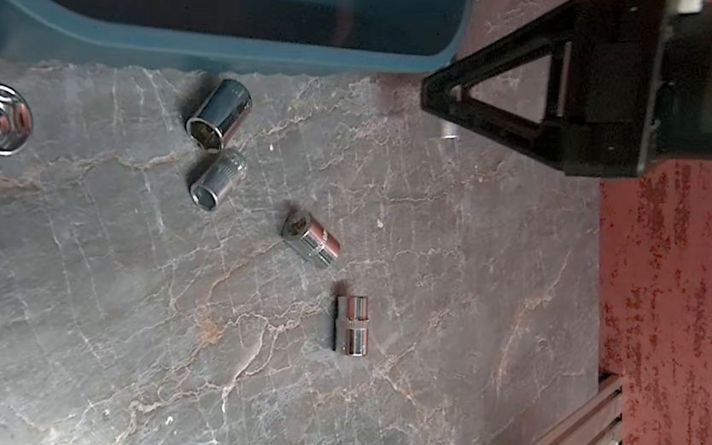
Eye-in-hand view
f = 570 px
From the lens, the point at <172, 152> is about twenty-three centimetres away.
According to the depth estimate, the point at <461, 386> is forty-three centimetres from the camera.
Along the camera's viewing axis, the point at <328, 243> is twenty-nine centimetres out.
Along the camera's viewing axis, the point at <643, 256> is seventy-one centimetres out.
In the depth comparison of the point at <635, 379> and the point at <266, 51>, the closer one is the point at <266, 51>.
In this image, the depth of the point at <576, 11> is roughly twenty-seven centimetres.
